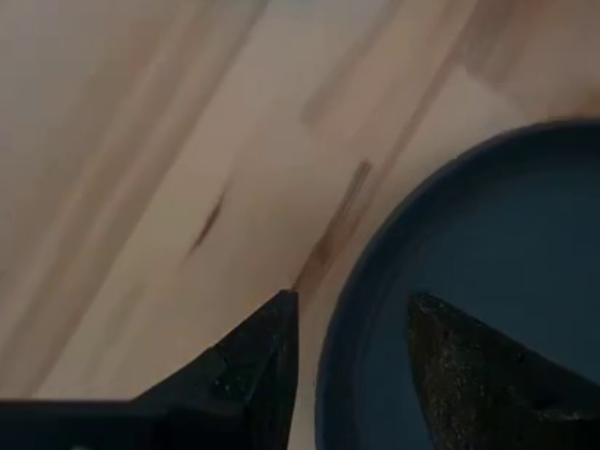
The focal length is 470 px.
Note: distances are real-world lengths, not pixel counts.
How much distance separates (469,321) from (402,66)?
0.412ft

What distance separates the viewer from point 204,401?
0.193ft

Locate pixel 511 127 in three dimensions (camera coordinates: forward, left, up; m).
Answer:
(0.189, -0.086, 0.040)

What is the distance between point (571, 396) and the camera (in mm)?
58

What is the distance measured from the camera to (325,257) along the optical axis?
0.18 meters

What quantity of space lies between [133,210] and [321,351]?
3.28 inches

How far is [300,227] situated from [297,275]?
18 mm

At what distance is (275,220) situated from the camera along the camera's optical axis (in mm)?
174

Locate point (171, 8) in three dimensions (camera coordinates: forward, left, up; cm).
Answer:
(17.2, 4.6, 7.8)

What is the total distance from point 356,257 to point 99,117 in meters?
0.10

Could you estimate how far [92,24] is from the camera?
168mm

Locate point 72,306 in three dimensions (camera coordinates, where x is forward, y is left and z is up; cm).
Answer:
(16.5, 7.9, -2.8)

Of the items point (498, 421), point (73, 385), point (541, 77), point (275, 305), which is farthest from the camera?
point (541, 77)

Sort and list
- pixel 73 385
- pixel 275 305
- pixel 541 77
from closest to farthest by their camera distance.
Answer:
1. pixel 275 305
2. pixel 73 385
3. pixel 541 77

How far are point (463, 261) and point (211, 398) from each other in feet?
0.46

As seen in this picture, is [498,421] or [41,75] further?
[41,75]

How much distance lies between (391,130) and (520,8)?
7.9 cm

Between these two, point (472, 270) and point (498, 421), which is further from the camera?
point (472, 270)

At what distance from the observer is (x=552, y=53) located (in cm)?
19.4

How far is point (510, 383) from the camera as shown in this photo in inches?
2.46

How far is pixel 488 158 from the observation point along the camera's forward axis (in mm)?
176

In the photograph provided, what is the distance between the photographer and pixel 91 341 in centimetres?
16.5
